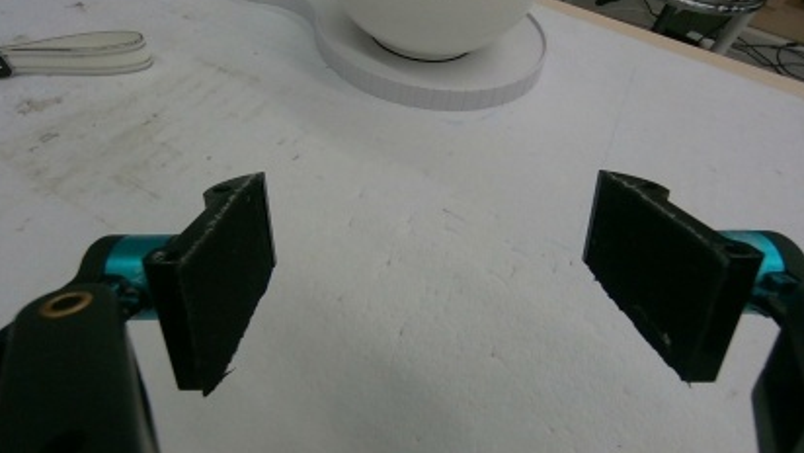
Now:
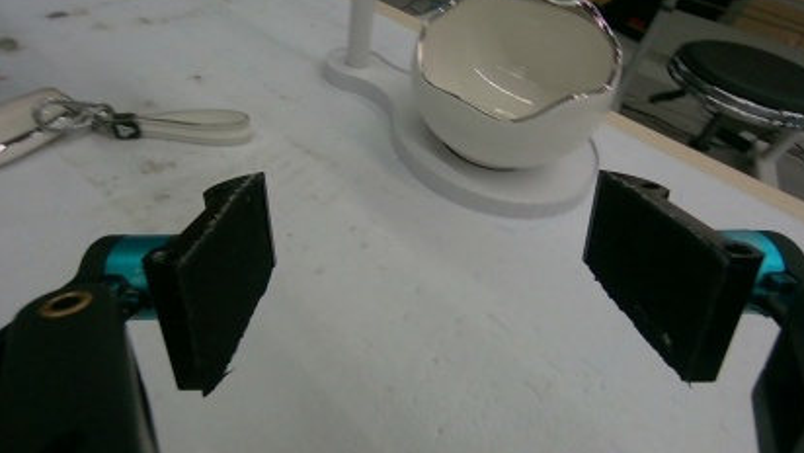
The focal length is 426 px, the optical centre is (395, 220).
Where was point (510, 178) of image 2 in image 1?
[451, 68]
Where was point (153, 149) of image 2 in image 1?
[30, 86]
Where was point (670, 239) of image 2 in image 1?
on the gripper
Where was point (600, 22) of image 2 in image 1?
out of view
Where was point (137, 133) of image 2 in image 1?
[7, 71]
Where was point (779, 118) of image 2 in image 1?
[724, 2]
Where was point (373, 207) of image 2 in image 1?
[303, 118]
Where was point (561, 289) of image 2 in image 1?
[518, 175]
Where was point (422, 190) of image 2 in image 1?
[357, 94]
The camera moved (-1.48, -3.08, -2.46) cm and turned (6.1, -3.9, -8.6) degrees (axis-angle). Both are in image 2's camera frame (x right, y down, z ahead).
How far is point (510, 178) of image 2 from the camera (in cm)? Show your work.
Match in image 1: (451, 68)
Lens distortion: small
Without the rotation = (451, 68) rotated by (-6.1, 3.9, 8.6) degrees = (497, 128)
Parallax in y = 128 − 178 = -50 px
Pixels from centre = 128 − 220 = -92 px
Depth = (focal length × move down − pixels from centre × move ahead) / parallax = (426 × (-3.08) − (-92) × (-2.46)) / (-50) = (-1312.08 − 226.32) / (-50) = -1538.4 / (-50) = 30.8 cm
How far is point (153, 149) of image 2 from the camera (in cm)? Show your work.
Match in image 1: (30, 86)
Lens distortion: small
Without the rotation = (30, 86) rotated by (-6.1, 3.9, 8.6) degrees = (106, 94)
Parallax in y = 94 − 149 = -55 px
Pixels from centre = 94 − 220 = -126 px
Depth = (focal length × move down − pixels from centre × move ahead) / parallax = (426 × (-3.08) − (-126) × (-2.46)) / (-55) = (-1312.08 − 309.96) / (-55) = -1622.04 / (-55) = 29.5 cm
